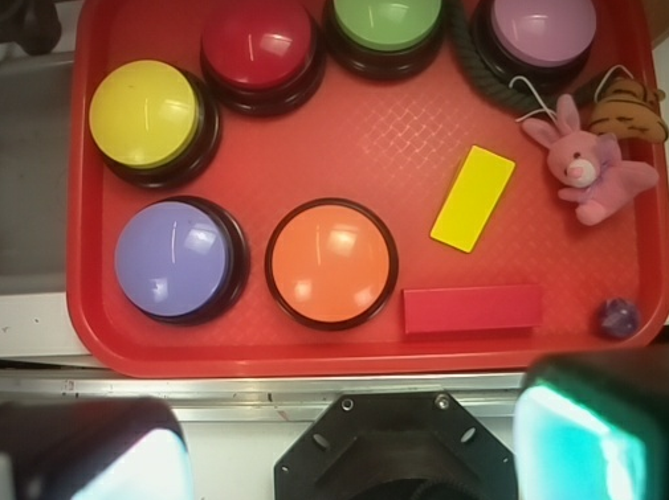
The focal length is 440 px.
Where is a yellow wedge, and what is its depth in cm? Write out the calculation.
Location: (472, 199)
Opposite edges: (448, 245), (494, 154)
Size in pixels = sqrt((494 - 448)**2 + (245 - 154)**2) = 102 px
Real size ~ 6.5 cm
Distance = focal length * real size / size in pixels = 440 * 6.5 / 102 = 28.0 cm
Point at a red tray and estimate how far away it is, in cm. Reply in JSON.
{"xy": [380, 341], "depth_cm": 29.1}
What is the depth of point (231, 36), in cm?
27.6
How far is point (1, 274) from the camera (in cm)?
29.3
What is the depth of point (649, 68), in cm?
28.8
